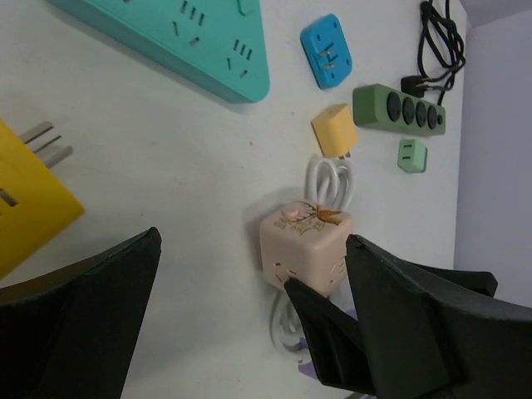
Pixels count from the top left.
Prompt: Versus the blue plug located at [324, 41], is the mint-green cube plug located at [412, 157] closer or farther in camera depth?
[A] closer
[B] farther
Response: [B]

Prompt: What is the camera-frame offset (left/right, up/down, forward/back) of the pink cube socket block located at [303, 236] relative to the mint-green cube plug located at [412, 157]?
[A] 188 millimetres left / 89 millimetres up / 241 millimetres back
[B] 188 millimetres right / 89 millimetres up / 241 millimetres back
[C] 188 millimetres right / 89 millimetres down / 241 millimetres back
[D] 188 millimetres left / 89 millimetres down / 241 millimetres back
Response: [D]

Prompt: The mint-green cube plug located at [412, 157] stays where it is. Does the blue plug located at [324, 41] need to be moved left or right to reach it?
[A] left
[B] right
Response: [B]

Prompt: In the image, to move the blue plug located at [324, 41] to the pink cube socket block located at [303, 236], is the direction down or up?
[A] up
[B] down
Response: [B]

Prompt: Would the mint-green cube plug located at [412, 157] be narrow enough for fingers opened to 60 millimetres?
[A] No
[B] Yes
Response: [B]

